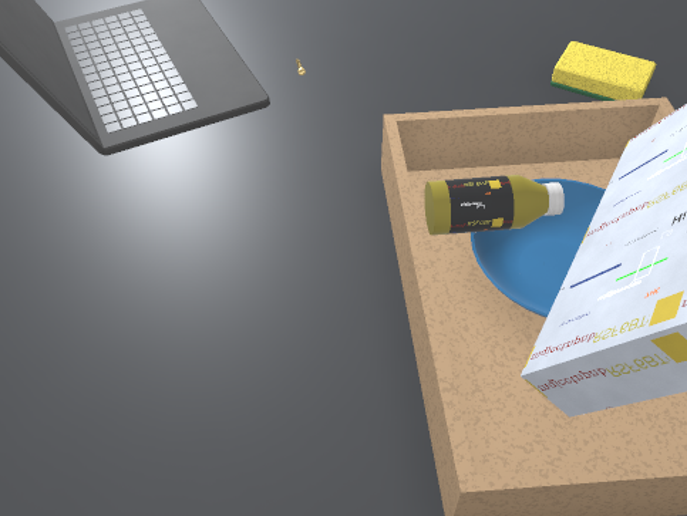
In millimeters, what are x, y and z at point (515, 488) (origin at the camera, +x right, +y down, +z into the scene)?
(112, 150, 454)

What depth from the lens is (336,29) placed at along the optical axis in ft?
3.15

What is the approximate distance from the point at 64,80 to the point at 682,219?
0.68m

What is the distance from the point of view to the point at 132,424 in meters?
0.56

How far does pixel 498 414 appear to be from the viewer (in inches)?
22.34

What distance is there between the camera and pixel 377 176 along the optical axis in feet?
2.49

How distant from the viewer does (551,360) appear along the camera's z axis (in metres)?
0.50

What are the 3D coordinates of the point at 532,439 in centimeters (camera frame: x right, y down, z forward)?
(15.0, 14.4, 55.3)

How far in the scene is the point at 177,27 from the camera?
0.94 m

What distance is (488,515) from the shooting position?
0.49 meters

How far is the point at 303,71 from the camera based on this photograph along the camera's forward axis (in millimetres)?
883

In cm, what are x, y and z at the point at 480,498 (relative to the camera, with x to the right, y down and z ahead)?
(9.0, 15.9, 46.2)

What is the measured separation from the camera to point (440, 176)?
2.473 ft

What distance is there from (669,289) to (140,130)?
59.8 cm

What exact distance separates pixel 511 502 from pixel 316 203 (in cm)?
37.1
